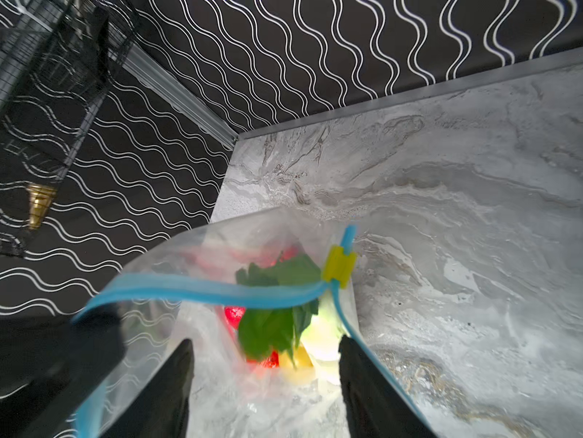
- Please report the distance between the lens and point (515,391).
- 225 mm
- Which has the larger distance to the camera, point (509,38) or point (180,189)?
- point (180,189)
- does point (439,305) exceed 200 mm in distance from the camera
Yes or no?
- yes
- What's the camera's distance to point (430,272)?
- 286 mm
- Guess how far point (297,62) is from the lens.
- 410 mm
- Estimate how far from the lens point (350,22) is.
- 334 mm
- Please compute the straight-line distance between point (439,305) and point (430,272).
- 32 mm
